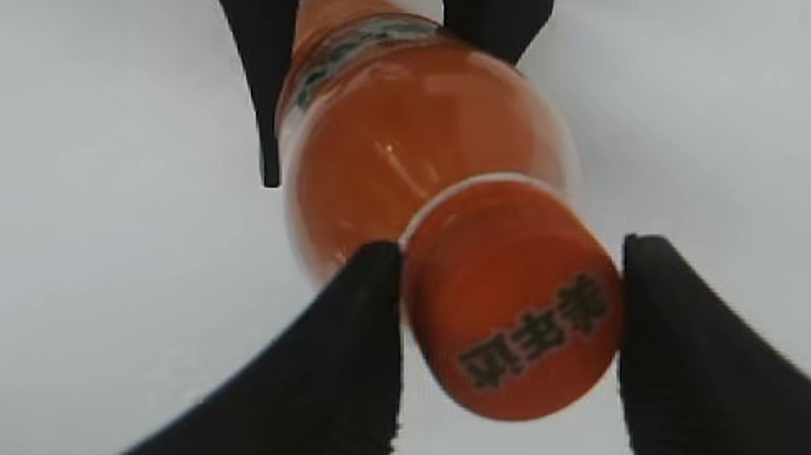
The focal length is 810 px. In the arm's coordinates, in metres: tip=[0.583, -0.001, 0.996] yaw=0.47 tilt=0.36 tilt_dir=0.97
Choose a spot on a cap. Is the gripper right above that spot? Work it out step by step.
Cap: pixel (512, 303)
Where the gripper would land: (518, 304)
Error right in the image ~ -0.006 m
Error up in the image ~ 0.006 m
Image right, in the arm's axes = (cos(yaw), sin(yaw)) = (cos(0.47), sin(0.47)) = (0.892, 0.453)
Image up, in the arm's axes = (-sin(yaw), cos(yaw)) = (-0.453, 0.892)
Move = error right * image right + error up * image up = -0.006 * (0.892, 0.453) + 0.006 * (-0.453, 0.892) = (-0.008, 0.003) m
Target = tip + move = (0.583, -0.001) + (-0.008, 0.003) = (0.575, 0.002) m
Length of the move = sqrt((-0.008)**2 + 0.003**2) = 0.009 m
Lined up (within 0.02 m)? 0.009 < 0.02, so yes
